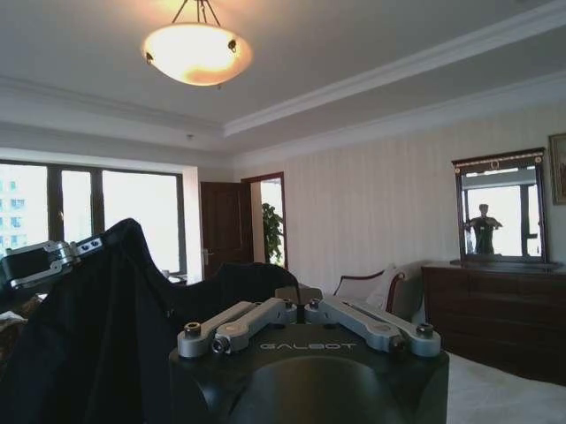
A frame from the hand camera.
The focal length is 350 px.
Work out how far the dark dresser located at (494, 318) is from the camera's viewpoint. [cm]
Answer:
280.0 cm
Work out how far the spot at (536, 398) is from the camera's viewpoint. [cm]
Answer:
130.0 cm
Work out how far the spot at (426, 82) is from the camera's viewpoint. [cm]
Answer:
291.2 cm
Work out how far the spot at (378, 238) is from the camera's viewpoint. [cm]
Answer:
402.5 cm
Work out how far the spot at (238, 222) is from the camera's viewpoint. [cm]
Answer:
544.5 cm
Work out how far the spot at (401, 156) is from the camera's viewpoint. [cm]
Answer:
381.3 cm
